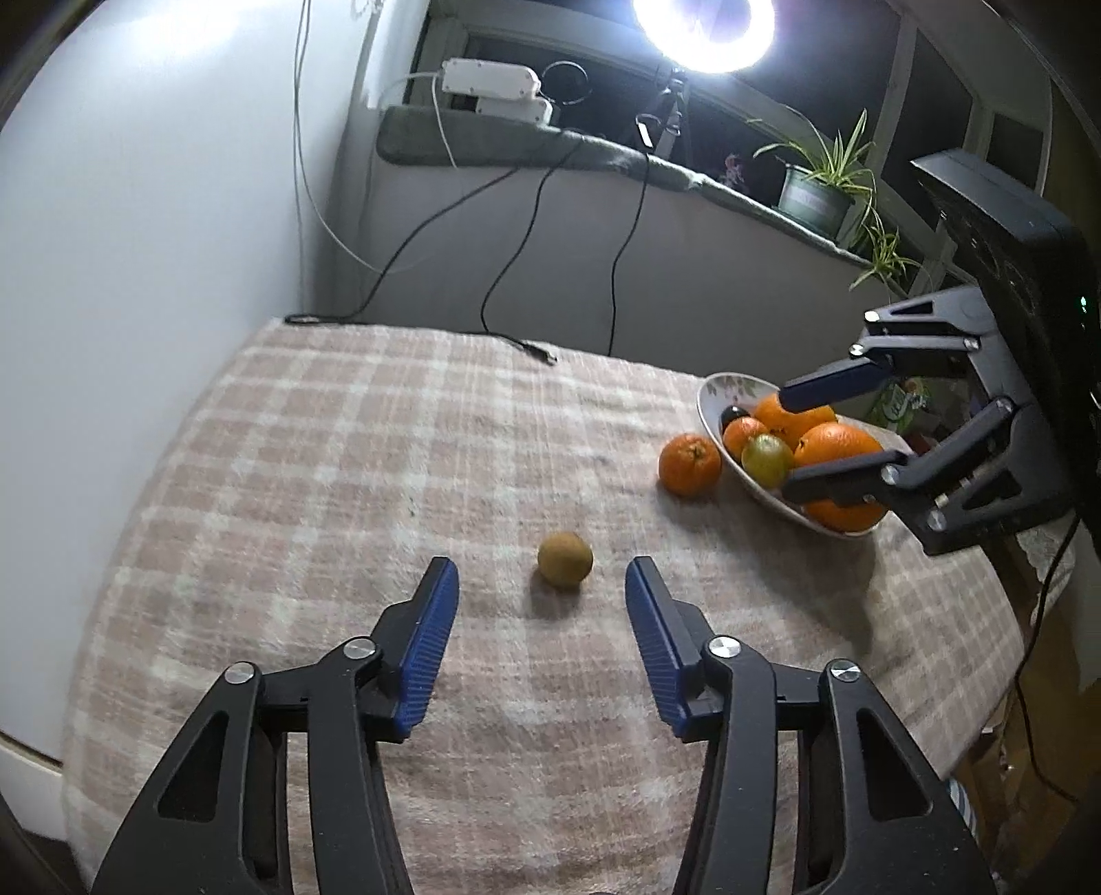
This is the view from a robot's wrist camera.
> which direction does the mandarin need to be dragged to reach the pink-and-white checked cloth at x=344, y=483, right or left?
Left.
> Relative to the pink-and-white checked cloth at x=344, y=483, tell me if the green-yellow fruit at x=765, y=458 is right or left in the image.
Right.
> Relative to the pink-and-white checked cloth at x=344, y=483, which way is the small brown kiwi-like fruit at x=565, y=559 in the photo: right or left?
Right.
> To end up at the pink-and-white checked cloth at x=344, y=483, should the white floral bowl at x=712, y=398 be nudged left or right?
Left.
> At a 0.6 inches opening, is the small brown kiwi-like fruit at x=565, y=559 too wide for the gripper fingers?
Yes.
